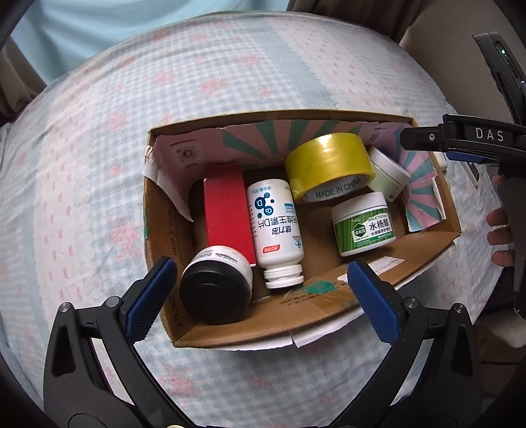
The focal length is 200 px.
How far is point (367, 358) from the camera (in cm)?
19.1
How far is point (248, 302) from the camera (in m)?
0.14
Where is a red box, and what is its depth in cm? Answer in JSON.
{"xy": [227, 211], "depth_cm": 19.7}
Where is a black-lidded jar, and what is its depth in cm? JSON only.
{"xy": [215, 293], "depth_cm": 13.2}
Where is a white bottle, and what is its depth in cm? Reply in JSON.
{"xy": [276, 224], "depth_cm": 19.4}
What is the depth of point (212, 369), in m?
0.18
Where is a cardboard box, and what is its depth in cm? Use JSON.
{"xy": [424, 258], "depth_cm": 14.9}
